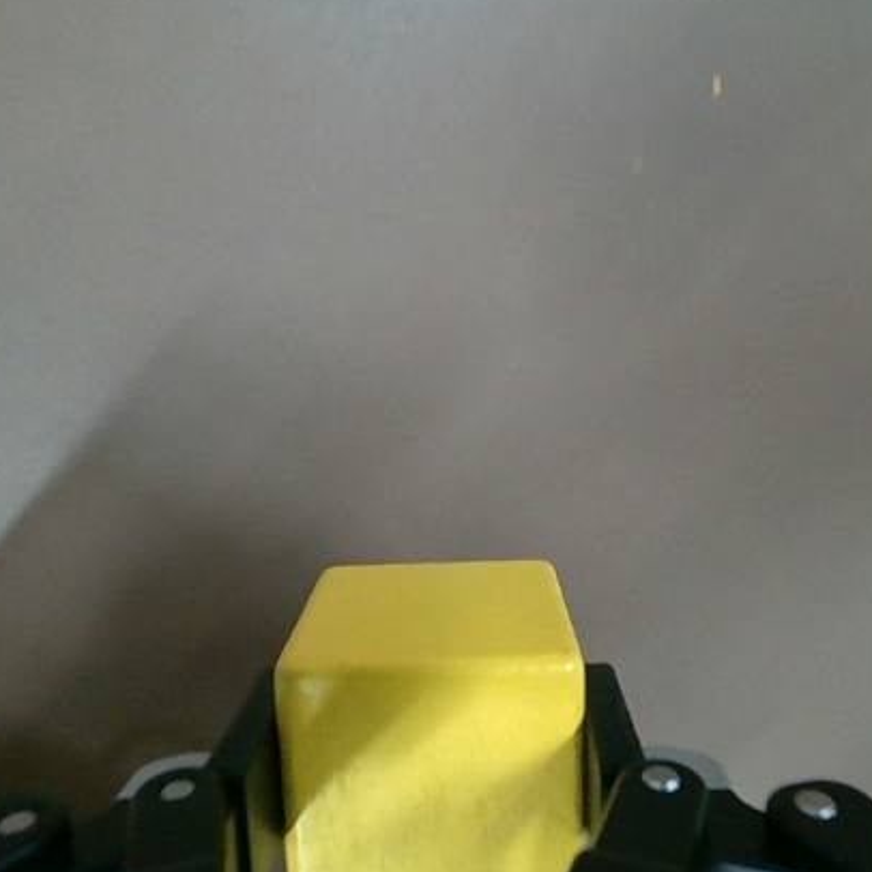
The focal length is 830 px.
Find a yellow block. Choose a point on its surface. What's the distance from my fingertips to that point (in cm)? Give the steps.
Where the fingertips would meet: pixel (438, 703), depth ≈ 16.4 cm
Yellow block: pixel (428, 677), depth ≈ 12.9 cm
Forward = object depth − fingertip depth = 12.9 − 16.4 = -3.5 cm
Right of the fingertips ≈ 0.1 cm
Down from the fingertips ≈ -1.7 cm
Distance = √(forward² + right² + down²) = √((-3.5)² + 0.1² + (-1.7)²) = 3.9 cm
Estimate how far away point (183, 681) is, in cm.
36.1
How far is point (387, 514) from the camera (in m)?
0.358
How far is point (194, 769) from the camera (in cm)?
11.8
